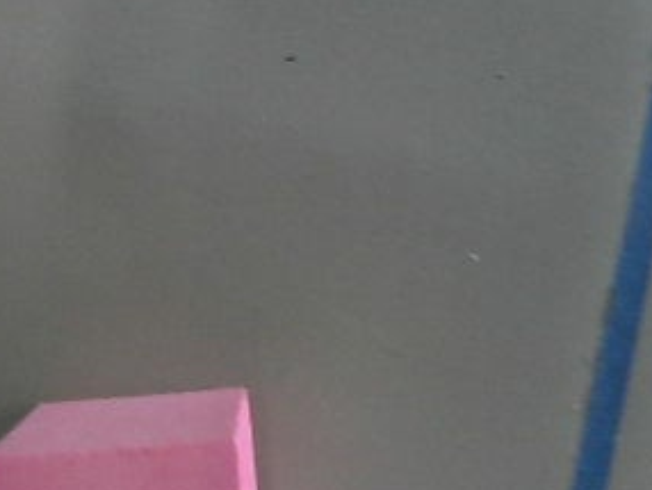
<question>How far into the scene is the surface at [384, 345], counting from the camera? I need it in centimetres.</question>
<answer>31.4cm</answer>
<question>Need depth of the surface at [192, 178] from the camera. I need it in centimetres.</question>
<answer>30.9cm</answer>
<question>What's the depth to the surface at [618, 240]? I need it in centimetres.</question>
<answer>31.6cm</answer>
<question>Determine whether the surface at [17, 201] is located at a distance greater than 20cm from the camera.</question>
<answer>yes</answer>
